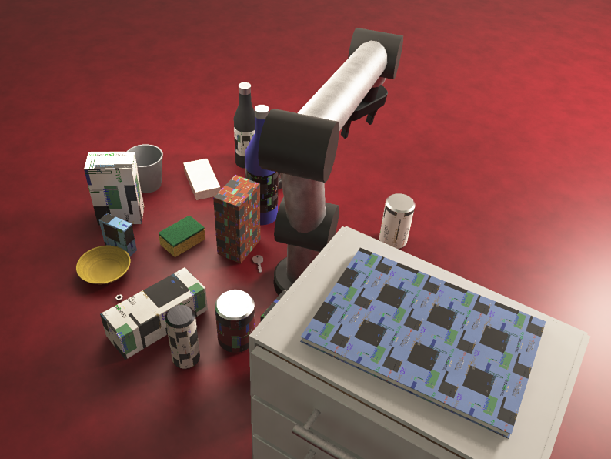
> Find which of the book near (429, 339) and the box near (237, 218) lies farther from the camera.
The box.
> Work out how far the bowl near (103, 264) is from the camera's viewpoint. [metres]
About 1.35 m.
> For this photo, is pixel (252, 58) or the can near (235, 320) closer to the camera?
The can near (235, 320).
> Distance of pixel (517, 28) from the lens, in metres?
About 2.33 m.
